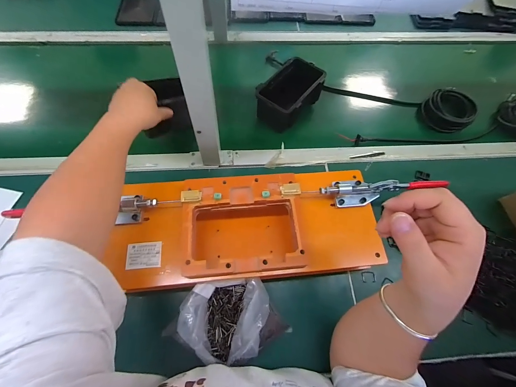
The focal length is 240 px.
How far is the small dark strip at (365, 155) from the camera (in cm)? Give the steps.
Edge pixels: (349, 158), (384, 152)
Actual span: about 8.6 cm
Span in the image = sqrt((384 - 349)^2 + (158 - 152)^2) = 36 px
Distance = focal length * actual span / span in the image = 240 * 8.6 / 36 = 57.3 cm
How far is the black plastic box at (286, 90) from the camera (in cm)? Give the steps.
Edge pixels: (260, 120), (316, 66)
Actual span: about 19.3 cm
Span in the image = sqrt((316 - 260)^2 + (120 - 66)^2) = 78 px
Distance = focal length * actual span / span in the image = 240 * 19.3 / 78 = 59.4 cm
